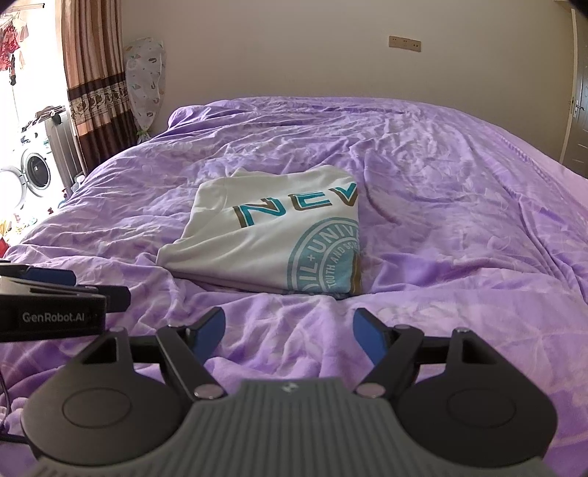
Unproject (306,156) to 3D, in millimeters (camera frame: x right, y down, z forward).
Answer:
(41, -215, 639)

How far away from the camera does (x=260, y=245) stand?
343 millimetres

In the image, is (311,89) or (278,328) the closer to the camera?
(278,328)

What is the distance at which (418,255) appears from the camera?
327mm

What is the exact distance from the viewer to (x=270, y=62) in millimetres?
1684

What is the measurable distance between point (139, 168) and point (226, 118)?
0.40 meters

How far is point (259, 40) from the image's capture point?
1.58m

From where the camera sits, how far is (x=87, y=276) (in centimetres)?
27.0

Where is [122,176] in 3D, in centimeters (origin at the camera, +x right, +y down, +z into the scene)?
(-40.4, -17.1, 56.7)

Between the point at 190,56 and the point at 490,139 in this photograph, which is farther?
the point at 190,56

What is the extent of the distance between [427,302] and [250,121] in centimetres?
83.0

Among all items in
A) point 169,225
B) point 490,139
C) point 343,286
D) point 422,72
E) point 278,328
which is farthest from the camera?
point 422,72

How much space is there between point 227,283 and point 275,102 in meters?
1.05

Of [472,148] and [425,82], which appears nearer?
[472,148]

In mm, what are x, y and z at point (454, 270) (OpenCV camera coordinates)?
(200, 29, 294)

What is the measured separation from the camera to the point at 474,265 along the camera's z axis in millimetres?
290

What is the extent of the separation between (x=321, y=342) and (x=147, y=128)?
2.27m

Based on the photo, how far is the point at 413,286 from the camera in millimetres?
292

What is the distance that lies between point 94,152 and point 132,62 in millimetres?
772

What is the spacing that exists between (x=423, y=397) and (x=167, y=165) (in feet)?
2.32

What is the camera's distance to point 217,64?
1689 mm

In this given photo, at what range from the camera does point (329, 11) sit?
1.41 meters

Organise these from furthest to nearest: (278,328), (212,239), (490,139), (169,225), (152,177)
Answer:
(490,139) → (152,177) → (169,225) → (212,239) → (278,328)
